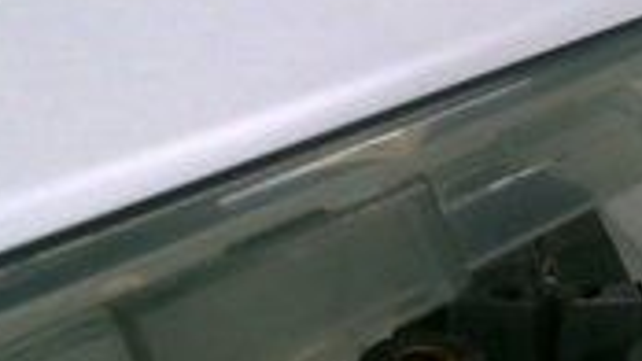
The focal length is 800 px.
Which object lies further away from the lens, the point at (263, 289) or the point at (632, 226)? the point at (632, 226)
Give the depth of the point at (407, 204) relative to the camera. 8.4 cm
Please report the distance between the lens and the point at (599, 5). 30.9 cm
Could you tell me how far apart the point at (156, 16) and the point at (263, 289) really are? 21.4 cm
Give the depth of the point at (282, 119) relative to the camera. 25.6 cm
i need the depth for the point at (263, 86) 26.5 cm
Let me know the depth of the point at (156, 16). 28.0 cm
